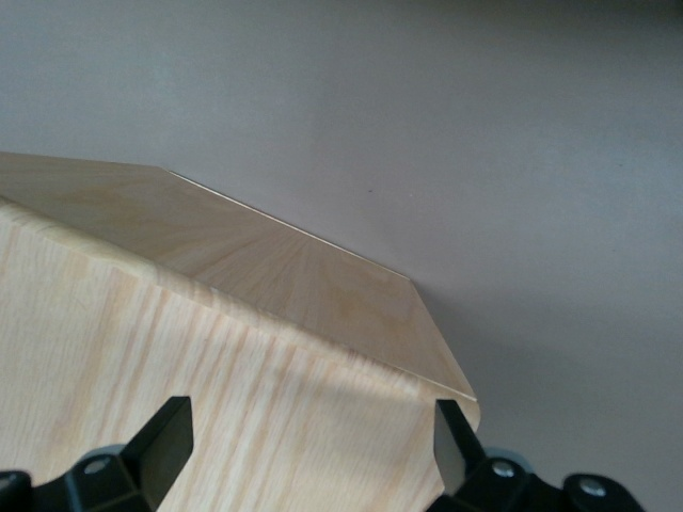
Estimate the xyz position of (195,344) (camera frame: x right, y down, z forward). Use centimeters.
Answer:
(-7.0, 4.2, 19.4)

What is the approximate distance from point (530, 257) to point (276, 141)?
0.926 ft

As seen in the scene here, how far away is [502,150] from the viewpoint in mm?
420

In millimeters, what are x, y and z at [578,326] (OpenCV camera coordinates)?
(238, 77, 440)

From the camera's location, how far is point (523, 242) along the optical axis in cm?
43.0

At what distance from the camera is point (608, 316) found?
0.44m

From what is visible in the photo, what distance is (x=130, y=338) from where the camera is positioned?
7.82 inches

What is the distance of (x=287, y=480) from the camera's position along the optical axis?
0.675 ft

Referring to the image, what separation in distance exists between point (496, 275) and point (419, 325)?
17.5cm

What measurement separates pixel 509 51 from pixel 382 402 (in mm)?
363

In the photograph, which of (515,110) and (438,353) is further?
(515,110)

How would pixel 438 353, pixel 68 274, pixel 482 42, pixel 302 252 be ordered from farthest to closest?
pixel 482 42 > pixel 302 252 > pixel 438 353 > pixel 68 274

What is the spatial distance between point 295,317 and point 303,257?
0.14 meters

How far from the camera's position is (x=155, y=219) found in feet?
0.82

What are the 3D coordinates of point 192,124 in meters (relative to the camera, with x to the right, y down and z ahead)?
(-0.155, -0.129, 0.424)

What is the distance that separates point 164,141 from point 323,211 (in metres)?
0.17

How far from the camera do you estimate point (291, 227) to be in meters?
0.43

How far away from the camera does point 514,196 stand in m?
0.42

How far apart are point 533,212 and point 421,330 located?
0.22 metres

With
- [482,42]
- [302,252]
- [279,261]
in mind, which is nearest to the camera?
[279,261]

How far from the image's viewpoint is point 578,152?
0.42m

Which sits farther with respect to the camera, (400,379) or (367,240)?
(367,240)
